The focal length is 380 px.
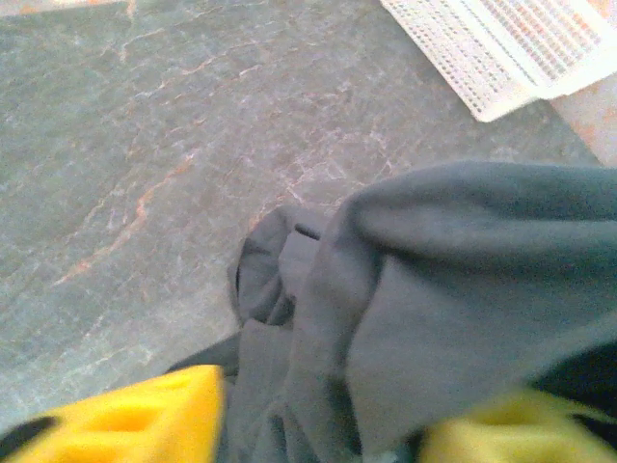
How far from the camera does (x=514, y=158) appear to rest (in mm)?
545

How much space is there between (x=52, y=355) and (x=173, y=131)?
0.801 ft

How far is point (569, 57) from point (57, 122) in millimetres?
726

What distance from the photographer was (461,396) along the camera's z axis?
2.63 inches

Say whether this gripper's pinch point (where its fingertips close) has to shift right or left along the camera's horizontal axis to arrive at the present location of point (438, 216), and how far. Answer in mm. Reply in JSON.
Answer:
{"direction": "right", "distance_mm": 27}

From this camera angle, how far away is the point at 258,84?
473 mm

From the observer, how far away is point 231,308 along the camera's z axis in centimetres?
35.5

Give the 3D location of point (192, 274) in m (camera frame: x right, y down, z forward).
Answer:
(-0.105, 0.040, 0.358)

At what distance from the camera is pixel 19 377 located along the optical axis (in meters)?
0.29

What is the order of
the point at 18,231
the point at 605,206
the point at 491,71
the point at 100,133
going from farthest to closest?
1. the point at 491,71
2. the point at 100,133
3. the point at 18,231
4. the point at 605,206

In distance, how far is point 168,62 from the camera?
1.472ft

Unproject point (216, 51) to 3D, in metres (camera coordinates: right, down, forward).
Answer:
(-0.110, -0.228, 0.476)

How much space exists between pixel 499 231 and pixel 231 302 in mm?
312

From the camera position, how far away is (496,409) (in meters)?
0.07

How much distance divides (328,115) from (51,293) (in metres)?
0.36

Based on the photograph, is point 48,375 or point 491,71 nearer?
point 48,375

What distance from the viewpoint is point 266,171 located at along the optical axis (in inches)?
16.75

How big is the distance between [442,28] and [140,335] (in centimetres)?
52.8

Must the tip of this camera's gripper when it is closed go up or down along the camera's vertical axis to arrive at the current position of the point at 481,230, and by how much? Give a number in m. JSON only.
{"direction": "up", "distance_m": 0.035}

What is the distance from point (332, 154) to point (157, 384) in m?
0.41

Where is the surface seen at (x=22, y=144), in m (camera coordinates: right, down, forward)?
(-0.273, -0.086, 0.364)

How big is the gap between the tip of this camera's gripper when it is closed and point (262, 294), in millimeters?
253

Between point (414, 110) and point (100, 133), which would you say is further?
point (414, 110)

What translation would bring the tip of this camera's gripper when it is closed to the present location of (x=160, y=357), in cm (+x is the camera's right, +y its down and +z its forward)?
(-12.4, 7.2, 22.9)

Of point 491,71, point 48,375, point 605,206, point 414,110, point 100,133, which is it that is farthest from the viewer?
point 414,110

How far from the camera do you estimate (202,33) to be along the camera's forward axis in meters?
0.48

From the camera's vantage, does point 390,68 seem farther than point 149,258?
Yes
